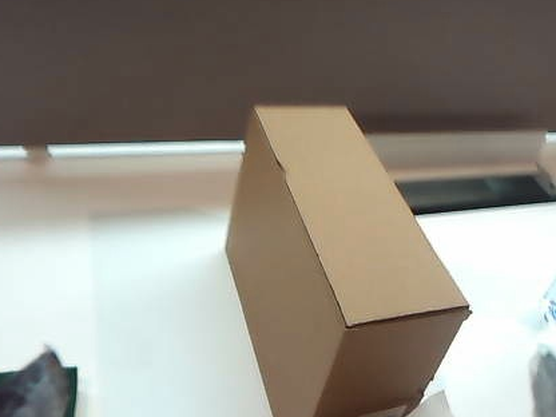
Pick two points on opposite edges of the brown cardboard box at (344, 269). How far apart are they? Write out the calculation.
True span ~ 25.9 cm
Endpoints: (299, 107), (386, 416)
Apparent span = sqrt((386 - 299)**2 + (416 - 107)**2) = 321 px
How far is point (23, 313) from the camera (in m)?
0.499
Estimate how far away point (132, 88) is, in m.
0.632
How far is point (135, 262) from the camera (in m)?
0.575
